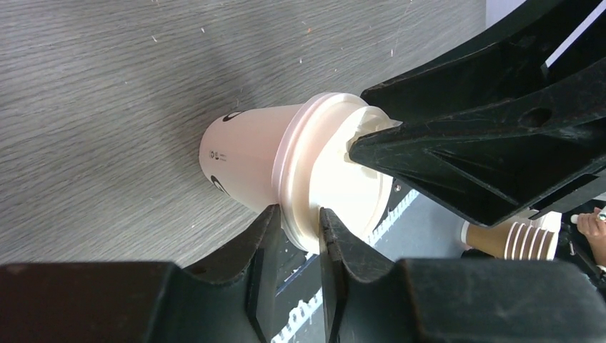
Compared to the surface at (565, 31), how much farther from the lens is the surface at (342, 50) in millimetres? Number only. 182
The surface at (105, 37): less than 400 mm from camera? yes
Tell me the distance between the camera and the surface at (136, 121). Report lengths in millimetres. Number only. 193
